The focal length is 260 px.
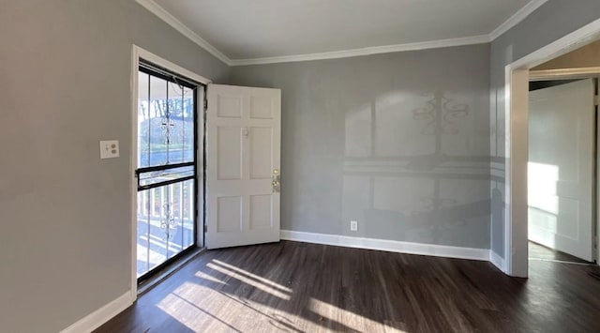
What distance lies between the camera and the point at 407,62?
3.02 meters

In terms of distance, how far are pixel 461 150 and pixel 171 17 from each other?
3.30 meters

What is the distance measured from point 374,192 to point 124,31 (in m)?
2.91

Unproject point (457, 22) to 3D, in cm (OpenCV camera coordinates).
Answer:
(154, -140, 249)

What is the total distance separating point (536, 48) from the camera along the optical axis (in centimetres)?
213

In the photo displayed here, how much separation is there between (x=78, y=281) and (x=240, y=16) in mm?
2436

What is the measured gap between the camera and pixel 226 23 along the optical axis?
253 cm

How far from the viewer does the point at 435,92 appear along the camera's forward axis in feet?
9.68

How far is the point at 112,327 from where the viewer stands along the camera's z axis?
5.82ft

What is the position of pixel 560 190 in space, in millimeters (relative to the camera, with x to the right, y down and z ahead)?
(3058, 286, 3002)

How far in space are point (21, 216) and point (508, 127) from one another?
3.73m

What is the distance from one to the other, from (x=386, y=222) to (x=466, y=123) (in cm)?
145

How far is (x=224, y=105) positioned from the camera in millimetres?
3109

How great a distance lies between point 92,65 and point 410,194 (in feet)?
10.5

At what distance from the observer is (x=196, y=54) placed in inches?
112

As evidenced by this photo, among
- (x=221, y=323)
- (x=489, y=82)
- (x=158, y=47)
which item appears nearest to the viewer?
(x=221, y=323)

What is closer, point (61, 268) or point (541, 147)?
point (61, 268)

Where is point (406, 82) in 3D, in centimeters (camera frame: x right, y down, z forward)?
(126, -100, 303)

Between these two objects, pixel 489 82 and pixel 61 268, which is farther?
pixel 489 82

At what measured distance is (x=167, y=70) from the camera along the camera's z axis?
2479 millimetres

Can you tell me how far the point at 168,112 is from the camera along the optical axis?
2.64 metres

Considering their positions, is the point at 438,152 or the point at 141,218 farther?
the point at 438,152

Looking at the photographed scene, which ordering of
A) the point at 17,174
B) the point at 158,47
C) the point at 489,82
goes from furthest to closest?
the point at 489,82 > the point at 158,47 > the point at 17,174
